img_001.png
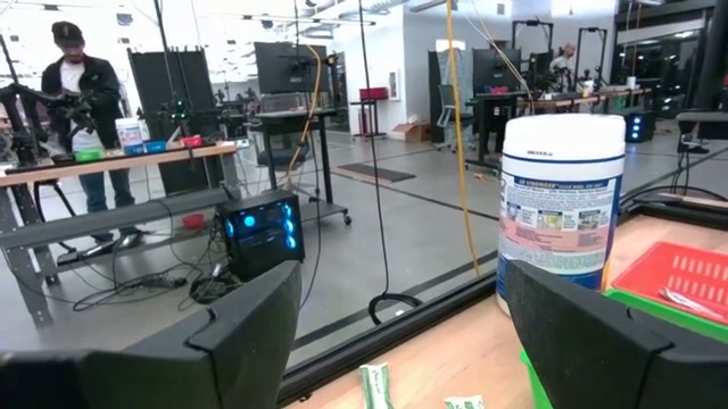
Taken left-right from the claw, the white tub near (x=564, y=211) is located 16.4 centimetres right.
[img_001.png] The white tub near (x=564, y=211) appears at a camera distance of 32.5 centimetres.
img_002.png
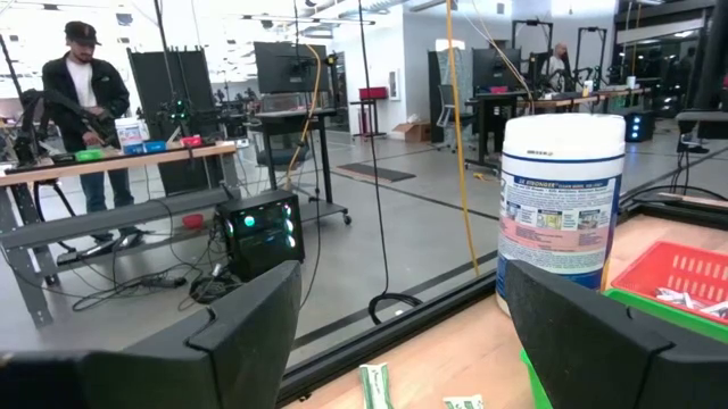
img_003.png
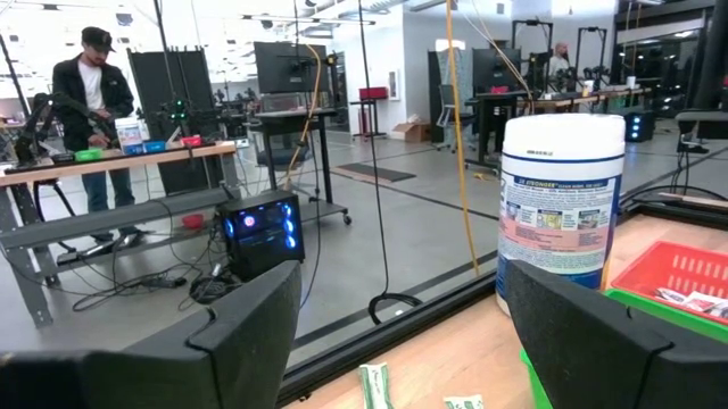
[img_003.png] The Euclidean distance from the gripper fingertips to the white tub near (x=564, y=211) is 27.2 centimetres.
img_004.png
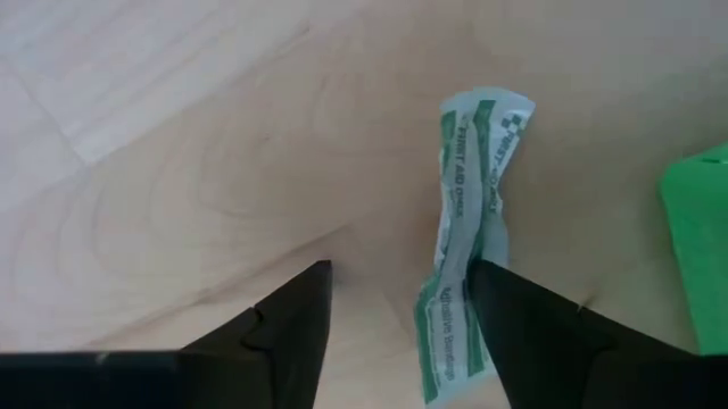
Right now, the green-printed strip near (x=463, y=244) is 2.3 centimetres from the gripper tips.
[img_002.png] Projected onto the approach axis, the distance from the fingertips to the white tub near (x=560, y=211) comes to 21.0 centimetres.
